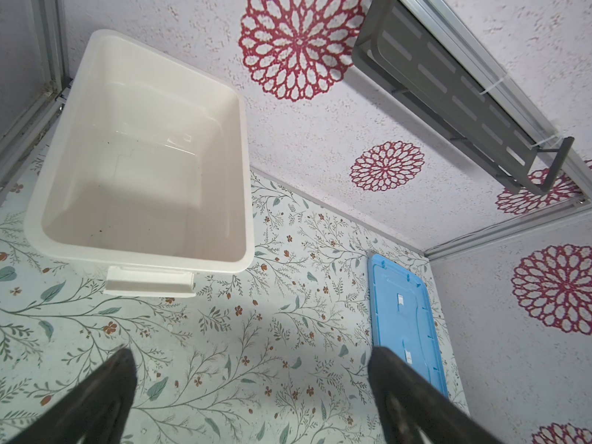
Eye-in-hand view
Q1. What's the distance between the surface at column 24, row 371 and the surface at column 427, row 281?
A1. They're about 1.006 m apart.

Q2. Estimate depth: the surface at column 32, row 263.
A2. The camera is 0.293 m from the surface at column 32, row 263.

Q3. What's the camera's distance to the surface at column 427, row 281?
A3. That's 0.917 m.

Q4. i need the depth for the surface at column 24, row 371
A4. 0.254 m, roughly.

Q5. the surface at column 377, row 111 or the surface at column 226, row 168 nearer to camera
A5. The surface at column 226, row 168 is closer.

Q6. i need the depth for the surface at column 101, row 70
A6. The surface at column 101, row 70 sits about 0.327 m away.

